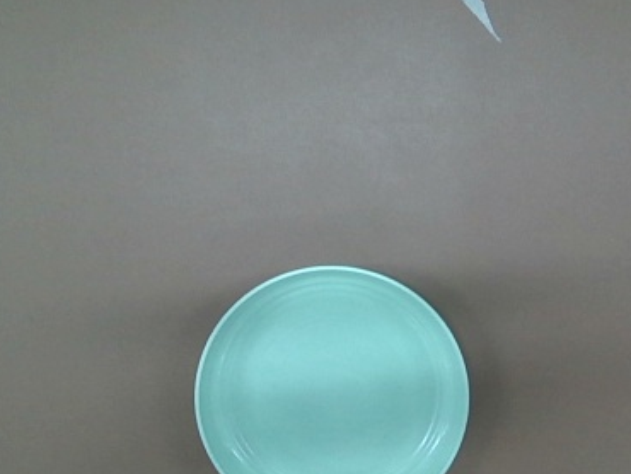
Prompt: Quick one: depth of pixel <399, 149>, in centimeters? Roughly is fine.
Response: 48

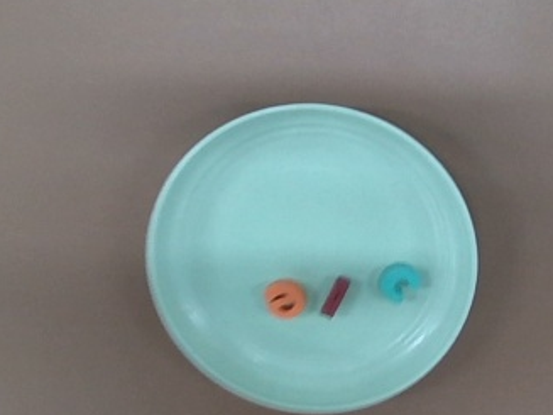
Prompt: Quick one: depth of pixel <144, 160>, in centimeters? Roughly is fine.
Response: 41

